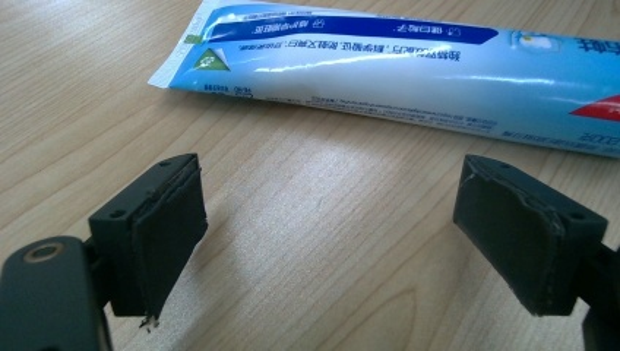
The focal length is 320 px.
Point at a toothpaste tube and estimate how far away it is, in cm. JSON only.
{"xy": [515, 85], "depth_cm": 10.1}
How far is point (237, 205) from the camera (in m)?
0.113
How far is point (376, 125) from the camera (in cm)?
12.9
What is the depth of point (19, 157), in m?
0.120
